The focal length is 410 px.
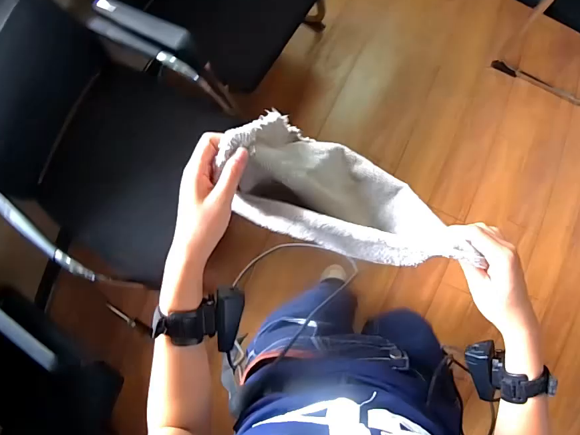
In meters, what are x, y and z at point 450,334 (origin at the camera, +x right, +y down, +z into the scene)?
(0.540, 0.419, 1.308)

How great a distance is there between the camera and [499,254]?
1.117 feet

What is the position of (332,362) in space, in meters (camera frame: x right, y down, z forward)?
(0.044, 0.167, 0.452)

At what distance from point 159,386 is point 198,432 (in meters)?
0.063

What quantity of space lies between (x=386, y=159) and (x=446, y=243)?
41.56 inches

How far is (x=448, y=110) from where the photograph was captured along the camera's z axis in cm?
137.6

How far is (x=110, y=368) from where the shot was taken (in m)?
0.999

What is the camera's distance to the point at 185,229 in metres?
0.381

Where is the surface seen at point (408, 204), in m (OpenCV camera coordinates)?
(0.133, -0.013, 0.453)

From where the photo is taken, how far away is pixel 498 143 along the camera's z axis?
4.458 ft

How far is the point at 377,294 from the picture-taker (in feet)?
4.365

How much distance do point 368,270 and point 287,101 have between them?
640 mm

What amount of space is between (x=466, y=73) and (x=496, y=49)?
0.587 ft

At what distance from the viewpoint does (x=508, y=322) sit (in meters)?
0.345

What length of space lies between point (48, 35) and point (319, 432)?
1127 mm

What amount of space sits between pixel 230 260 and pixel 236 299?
106.2cm

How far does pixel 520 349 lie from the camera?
0.337 meters

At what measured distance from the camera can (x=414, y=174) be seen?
4.467 feet
